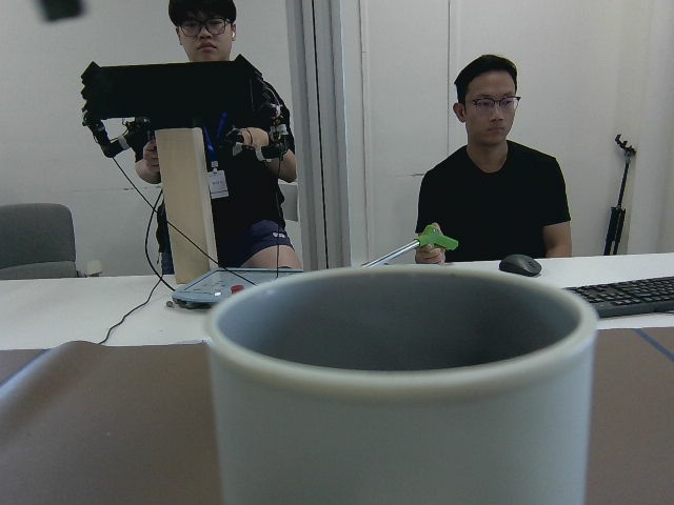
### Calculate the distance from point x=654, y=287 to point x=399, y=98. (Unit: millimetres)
1643 mm.

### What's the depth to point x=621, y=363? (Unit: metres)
0.564 m.

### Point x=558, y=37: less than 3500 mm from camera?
Yep.

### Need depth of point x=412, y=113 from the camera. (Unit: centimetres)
241.1 cm.

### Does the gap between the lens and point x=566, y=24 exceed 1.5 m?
Yep.

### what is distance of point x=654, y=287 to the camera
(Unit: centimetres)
102.0 cm.

